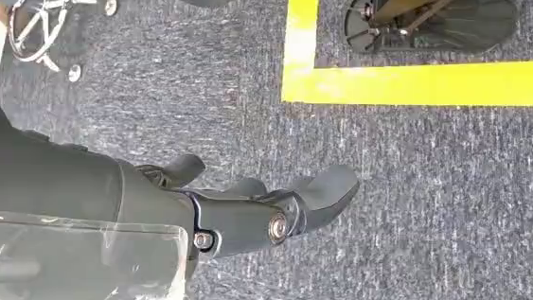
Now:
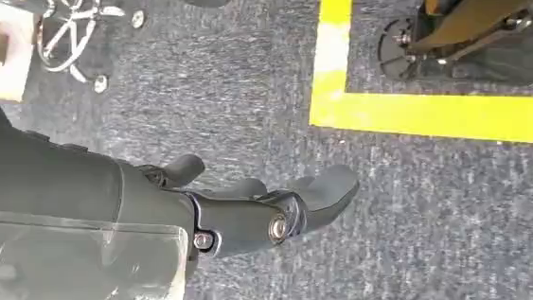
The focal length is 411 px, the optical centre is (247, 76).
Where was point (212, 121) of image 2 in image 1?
[187, 103]
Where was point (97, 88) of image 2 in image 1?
[72, 77]
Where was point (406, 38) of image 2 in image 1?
[370, 11]
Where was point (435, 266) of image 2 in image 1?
[402, 227]
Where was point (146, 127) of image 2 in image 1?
[121, 113]
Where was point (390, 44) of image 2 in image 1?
[355, 18]
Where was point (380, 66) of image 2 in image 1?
[346, 41]
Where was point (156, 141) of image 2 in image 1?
[132, 126]
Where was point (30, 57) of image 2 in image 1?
[2, 48]
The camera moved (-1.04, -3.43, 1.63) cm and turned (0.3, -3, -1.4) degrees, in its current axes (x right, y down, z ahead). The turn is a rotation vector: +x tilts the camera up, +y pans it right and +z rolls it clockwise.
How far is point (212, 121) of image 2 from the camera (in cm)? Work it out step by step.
In image 1: (187, 103)
Lens distortion: small
Without the rotation = (187, 103) rotated by (-0.3, 3, 1.4) degrees = (208, 104)
Shift in y = 104 − 121 = -17 px
Pixels from centre = 104 − 76 = 28 px
Depth = (focal length × move down − pixels from centre × move ahead) / shift = (411 × (-3.43) − 28 × 1.63) / (-17) = (-1409.73 − 45.64) / (-17) = -1455.37 / (-17) = 85.6 cm
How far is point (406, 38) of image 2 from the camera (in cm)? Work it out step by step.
In image 1: (370, 11)
Lens distortion: small
Without the rotation = (370, 11) rotated by (-0.3, 3, 1.4) degrees = (395, 15)
Shift in y = 15 − 38 = -23 px
Pixels from centre = 15 − 76 = -61 px
Depth = (focal length × move down − pixels from centre × move ahead) / shift = (411 × (-3.43) − (-61) × 1.63) / (-23) = (-1409.73 − (-99.43)) / (-23) = -1310.3 / (-23) = 57.0 cm
